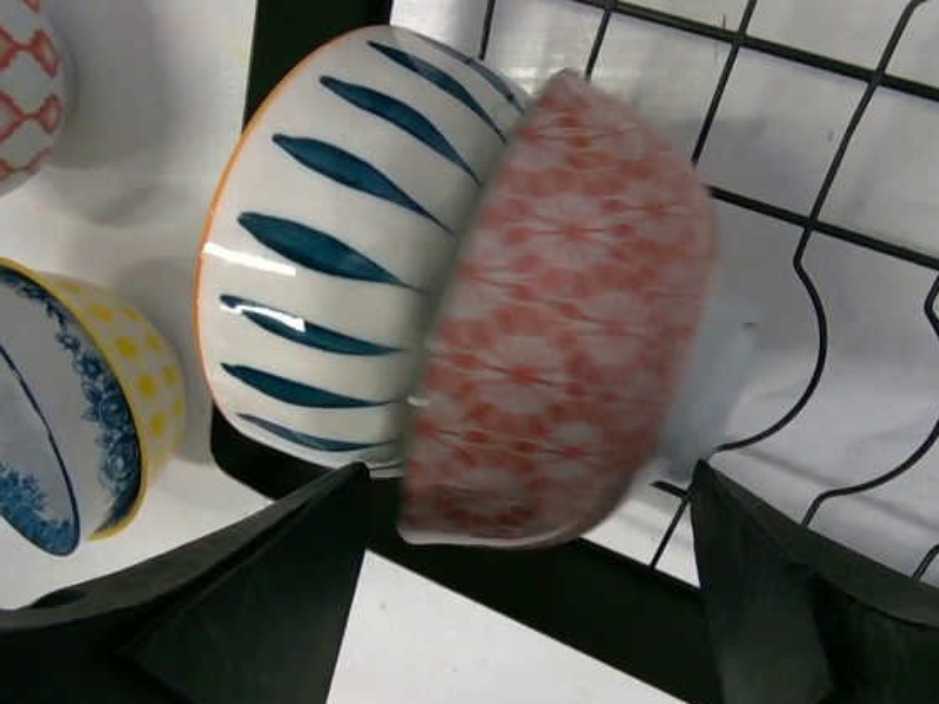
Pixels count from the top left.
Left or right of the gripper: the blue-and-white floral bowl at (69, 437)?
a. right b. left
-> b
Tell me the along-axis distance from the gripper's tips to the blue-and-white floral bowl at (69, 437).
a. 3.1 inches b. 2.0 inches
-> b
